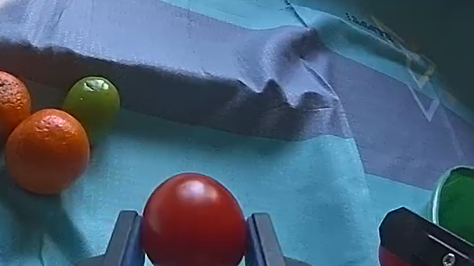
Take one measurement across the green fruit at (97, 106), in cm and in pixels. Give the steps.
True size: about 3.3 cm
Endpoints: (74, 83), (113, 122)
Size in pixels = sqrt((113 - 74)^2 + (122 - 83)^2) = 55 px
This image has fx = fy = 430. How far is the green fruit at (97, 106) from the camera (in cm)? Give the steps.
Depth = focal length * true size / size in pixels = 430 * 3.3 / 55 = 25.8 cm
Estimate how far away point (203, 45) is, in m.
0.366
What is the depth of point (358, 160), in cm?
30.0
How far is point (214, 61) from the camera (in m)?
0.330
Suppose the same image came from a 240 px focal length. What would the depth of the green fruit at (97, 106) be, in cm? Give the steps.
Depth = focal length * true size / size in pixels = 240 * 3.3 / 55 = 14.4 cm
